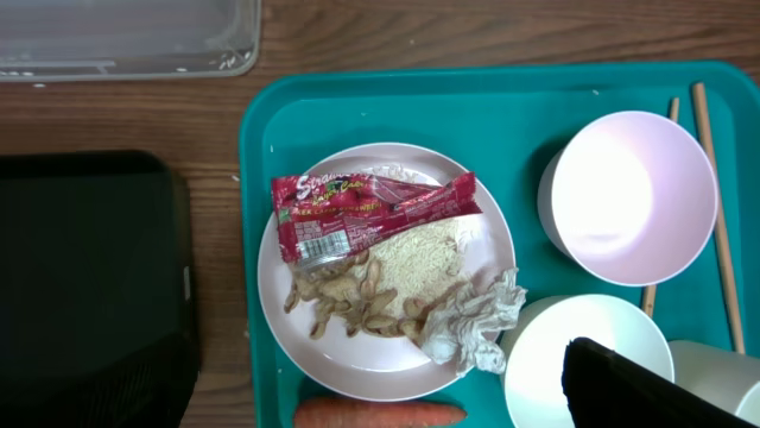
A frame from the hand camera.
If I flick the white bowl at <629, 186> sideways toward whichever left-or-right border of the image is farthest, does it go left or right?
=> Left.
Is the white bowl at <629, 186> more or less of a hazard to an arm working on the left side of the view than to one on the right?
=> Less.
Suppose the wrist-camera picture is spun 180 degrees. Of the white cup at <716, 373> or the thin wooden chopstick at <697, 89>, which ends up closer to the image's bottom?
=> The thin wooden chopstick.
